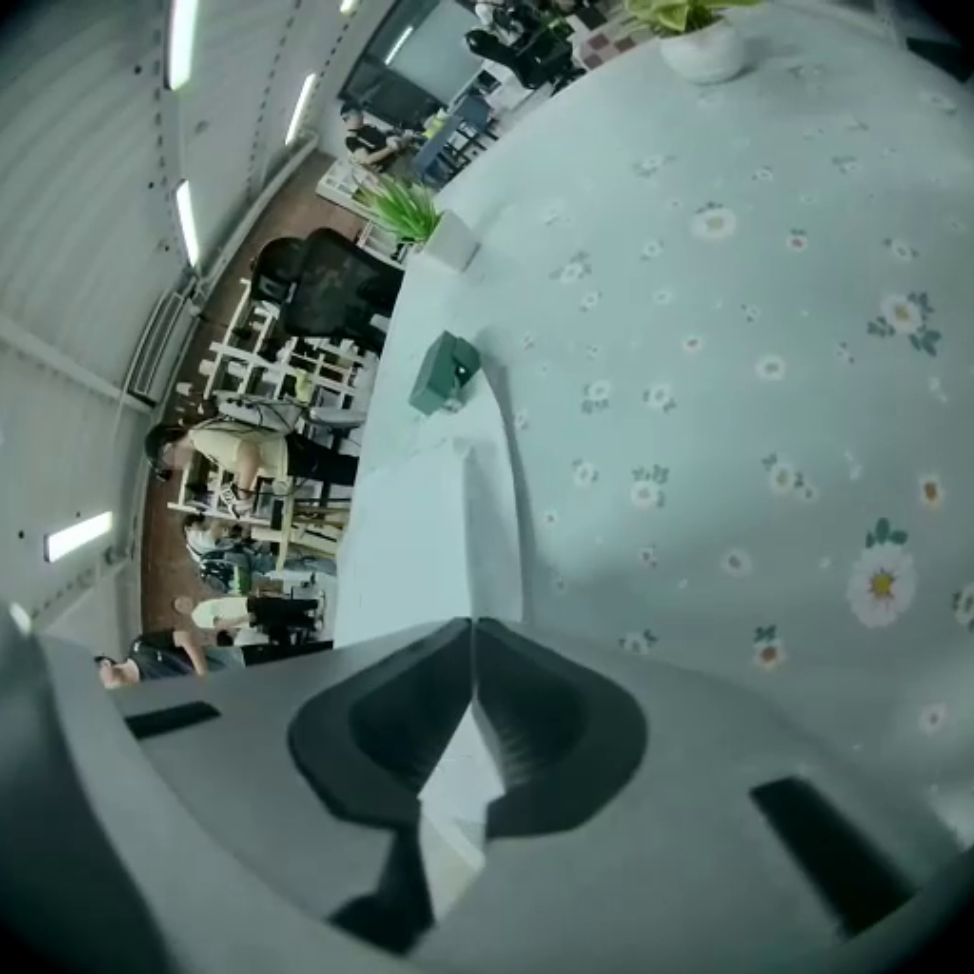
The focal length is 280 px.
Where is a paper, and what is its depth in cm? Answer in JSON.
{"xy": [413, 545], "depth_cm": 19.9}
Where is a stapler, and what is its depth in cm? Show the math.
Position in the image: (446, 370)
Endpoints: (423, 359), (460, 390)
Size in pixels = sqrt((460 - 423)^2 + (390 - 359)^2) = 48 px
True size ≈ 3.1 cm
Depth = focal length * true size / size in pixels = 280 * 3.1 / 48 = 18.1 cm
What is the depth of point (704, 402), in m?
0.084
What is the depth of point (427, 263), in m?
0.238
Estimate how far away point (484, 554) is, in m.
0.147
